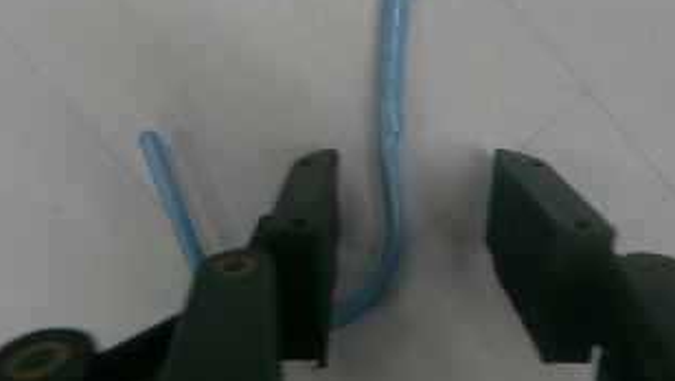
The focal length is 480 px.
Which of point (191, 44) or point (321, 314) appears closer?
point (321, 314)

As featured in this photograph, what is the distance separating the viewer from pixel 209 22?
0.358 feet

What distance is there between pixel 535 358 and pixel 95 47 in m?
0.13

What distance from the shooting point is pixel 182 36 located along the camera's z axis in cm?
11.0

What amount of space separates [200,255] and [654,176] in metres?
0.11

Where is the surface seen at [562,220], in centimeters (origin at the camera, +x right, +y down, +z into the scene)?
(3.2, 0.4, 6.7)

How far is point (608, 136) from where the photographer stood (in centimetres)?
10.4

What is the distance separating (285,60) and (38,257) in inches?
3.02

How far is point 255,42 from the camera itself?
0.11 meters

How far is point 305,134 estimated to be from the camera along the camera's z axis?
111mm

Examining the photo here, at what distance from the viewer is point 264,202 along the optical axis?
11.4 cm

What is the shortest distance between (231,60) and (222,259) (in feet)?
0.19

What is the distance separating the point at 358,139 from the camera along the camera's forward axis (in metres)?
0.11

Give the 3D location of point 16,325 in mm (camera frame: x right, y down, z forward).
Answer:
(-78, 33, 124)

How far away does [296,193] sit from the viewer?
3.08 inches

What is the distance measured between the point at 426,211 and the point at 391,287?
2.0 centimetres

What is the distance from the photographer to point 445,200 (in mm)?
109

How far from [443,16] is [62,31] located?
88mm

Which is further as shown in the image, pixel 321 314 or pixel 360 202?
pixel 360 202

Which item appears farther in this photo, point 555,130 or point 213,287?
point 555,130

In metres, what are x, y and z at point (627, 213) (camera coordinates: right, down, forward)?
(0.067, 0.005, 0.106)
